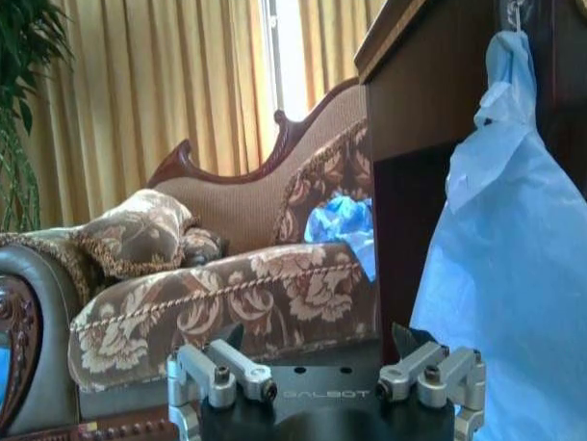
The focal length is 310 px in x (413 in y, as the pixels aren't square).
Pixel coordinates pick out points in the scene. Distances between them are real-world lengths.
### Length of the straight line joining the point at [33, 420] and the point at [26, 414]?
It's about 2.3 cm.

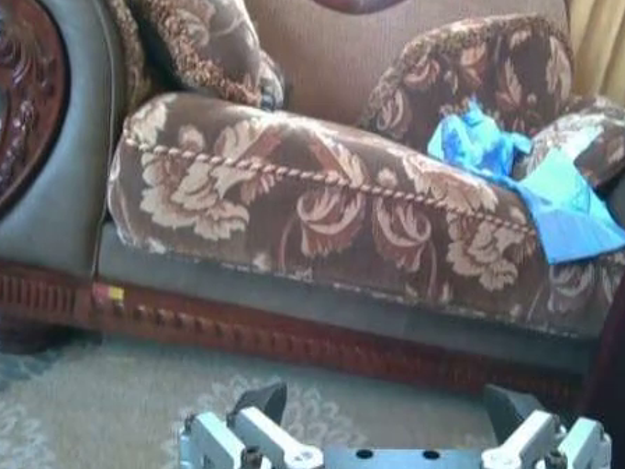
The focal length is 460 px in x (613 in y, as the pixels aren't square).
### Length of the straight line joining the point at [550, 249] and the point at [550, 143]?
It's about 53.3 cm.

